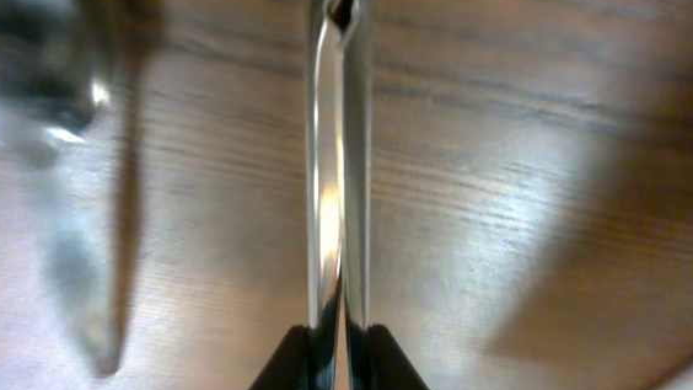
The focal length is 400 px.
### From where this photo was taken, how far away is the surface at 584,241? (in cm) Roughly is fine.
9 cm.

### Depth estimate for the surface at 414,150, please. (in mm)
77 mm.

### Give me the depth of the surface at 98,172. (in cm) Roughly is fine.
8 cm.

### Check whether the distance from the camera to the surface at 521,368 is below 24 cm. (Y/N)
Y.

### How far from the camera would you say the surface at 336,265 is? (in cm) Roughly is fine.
10 cm.

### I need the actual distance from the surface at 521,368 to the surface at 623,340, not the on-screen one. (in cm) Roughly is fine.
3 cm.

